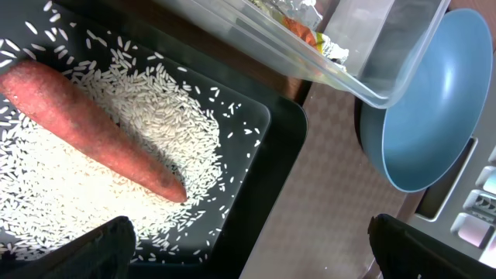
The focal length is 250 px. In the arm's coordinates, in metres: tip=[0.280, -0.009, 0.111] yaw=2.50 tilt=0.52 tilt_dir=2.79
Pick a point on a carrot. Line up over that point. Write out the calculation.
Carrot: pixel (36, 88)
Spot straight below the gripper: (174, 142)
Offset right in the picture ≈ -0.071 m
Offset up in the picture ≈ 0.046 m
Picture right, in the arm's axes = (cos(yaw), sin(yaw)) = (cos(2.50), sin(2.50)) = (-0.801, 0.598)
Picture up, in the arm's axes = (-sin(yaw), cos(yaw)) = (-0.598, -0.801)
Move = offset right × picture right + offset up × picture up = -0.071 × (-0.801, 0.598) + 0.046 × (-0.598, -0.801) = (0.029, -0.079) m
Target = tip + move = (0.280, -0.009) + (0.029, -0.079) = (0.309, -0.088) m
Length of the move = √(0.029² + (-0.079)²) = 0.084 m
Lined up to begin with (within 0.02 m)? 0.084 ≥ 0.02, so no
